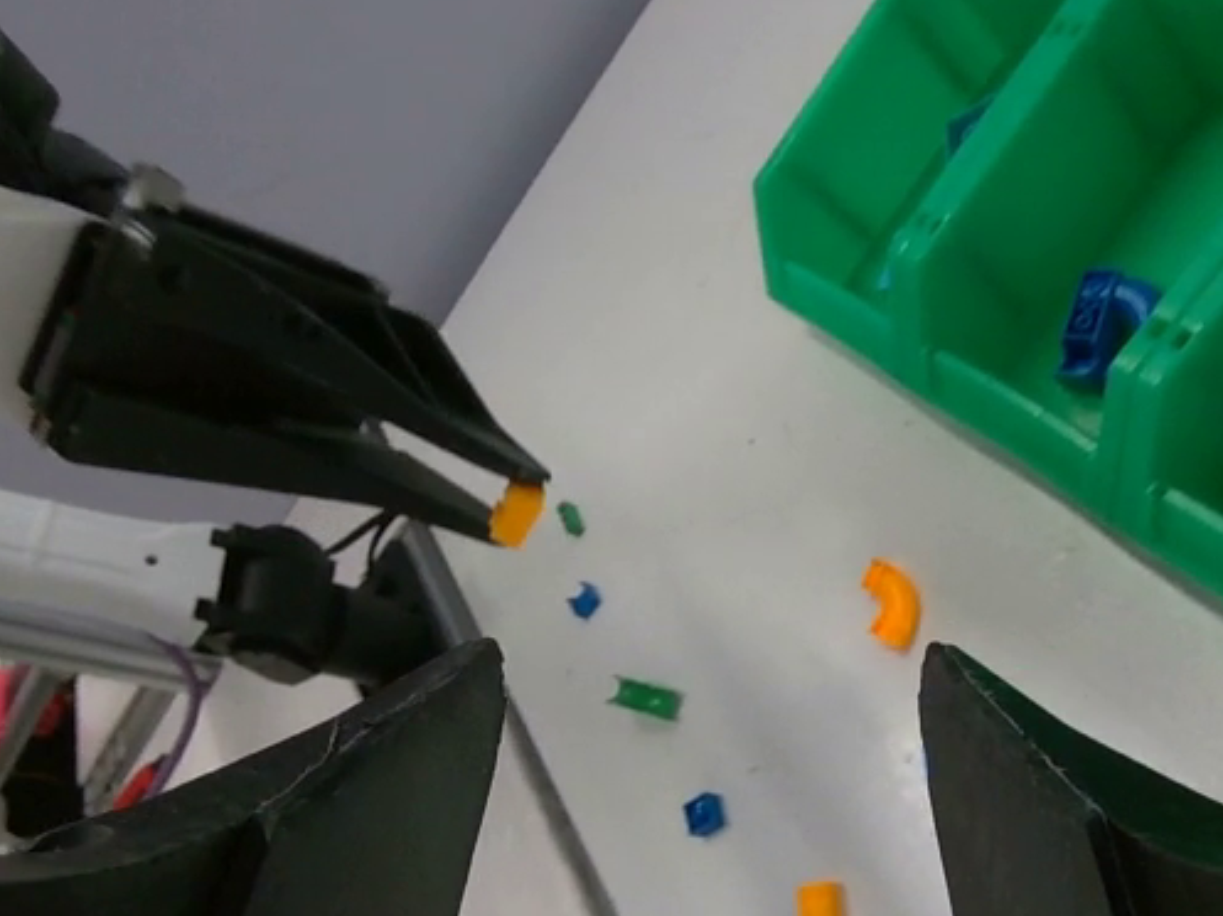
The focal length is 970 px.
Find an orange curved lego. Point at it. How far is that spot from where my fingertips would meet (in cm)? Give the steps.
Where the fingertips would meet: at (708, 662), depth ≈ 14.9 cm
Orange curved lego: at (896, 621), depth ≈ 42.5 cm
Ahead = object depth - fingertip depth = 42.5 - 14.9 = 27.6 cm
Right of the fingertips ≈ 7.3 cm
Down from the fingertips ≈ 1.6 cm
Straight-line distance = sqrt(ahead^2 + right^2 + down^2) = sqrt(27.6^2 + 7.3^2 + 1.6^2) = 28.6 cm
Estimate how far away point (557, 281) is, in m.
0.734
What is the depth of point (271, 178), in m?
0.759
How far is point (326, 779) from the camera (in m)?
0.090
